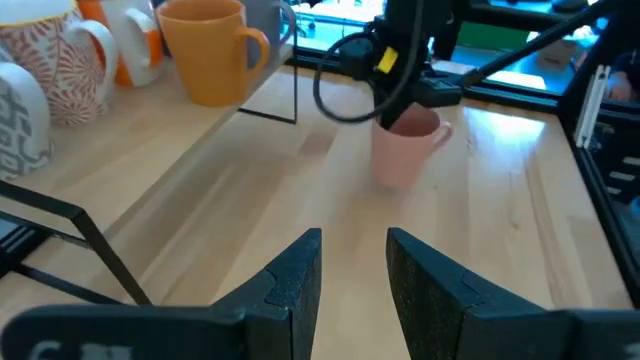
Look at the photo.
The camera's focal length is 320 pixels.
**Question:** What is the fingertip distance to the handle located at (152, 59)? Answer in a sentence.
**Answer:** The handle located at (152, 59) is located 0.367 metres from the end effector's fingertips.

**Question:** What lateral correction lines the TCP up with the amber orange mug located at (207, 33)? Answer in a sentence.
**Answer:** To be in line with the amber orange mug located at (207, 33), the fingertips should slide 0.124 metres to the left.

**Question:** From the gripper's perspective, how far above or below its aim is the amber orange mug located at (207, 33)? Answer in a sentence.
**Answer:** Seen from the wrist camera, the amber orange mug located at (207, 33) sits off the gripper axis vertically, at 0.086 metres up.

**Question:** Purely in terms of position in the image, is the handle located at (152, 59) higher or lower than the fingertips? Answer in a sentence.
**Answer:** The handle located at (152, 59) is higher in the image.

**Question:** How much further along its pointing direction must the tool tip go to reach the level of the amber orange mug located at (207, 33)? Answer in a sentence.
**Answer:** In the gripper's forward direction, the gap from the tips to the amber orange mug located at (207, 33) measures 0.250 metres.

